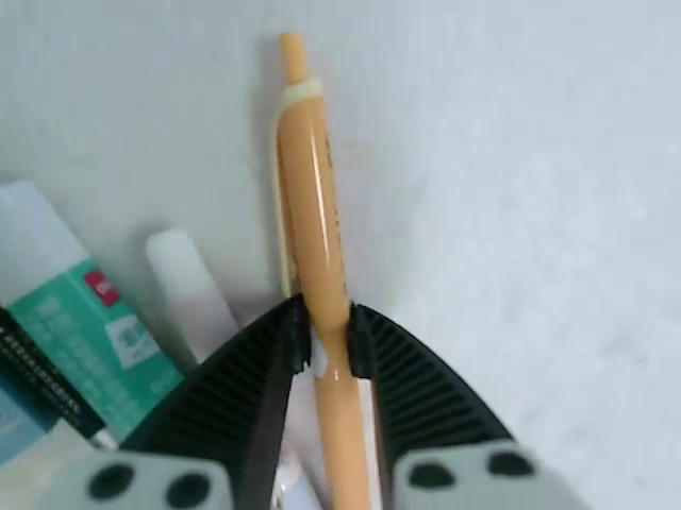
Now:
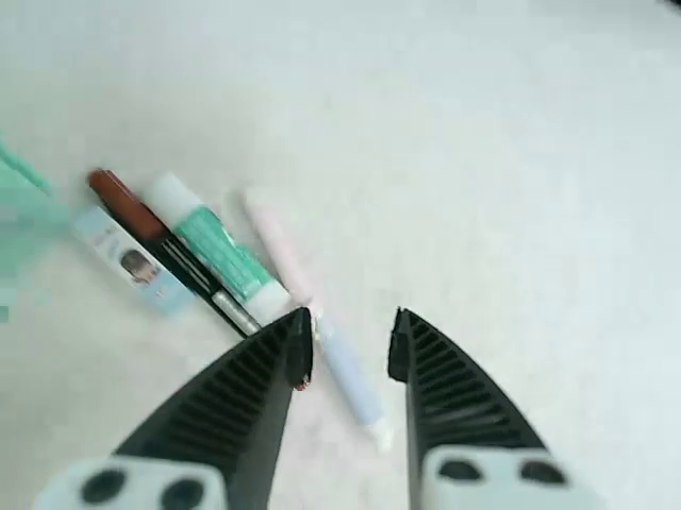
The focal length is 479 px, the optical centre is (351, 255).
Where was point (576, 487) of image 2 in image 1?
on the gripper
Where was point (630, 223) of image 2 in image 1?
out of view
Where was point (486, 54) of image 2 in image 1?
out of view
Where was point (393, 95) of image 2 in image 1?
out of view
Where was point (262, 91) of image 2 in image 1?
out of view
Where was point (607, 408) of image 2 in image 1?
out of view
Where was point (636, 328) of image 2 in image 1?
out of view
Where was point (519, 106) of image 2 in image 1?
out of view
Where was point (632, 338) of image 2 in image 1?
out of view
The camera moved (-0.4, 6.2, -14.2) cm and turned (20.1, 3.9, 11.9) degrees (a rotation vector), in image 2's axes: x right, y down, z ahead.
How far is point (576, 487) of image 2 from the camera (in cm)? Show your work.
In image 1: it moves with the camera, so can't triangulate
Estimated depth ≈ 7.2 cm
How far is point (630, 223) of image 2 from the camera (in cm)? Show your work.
In image 1: out of view, so can't triangulate
Estimated depth ≈ 27.4 cm
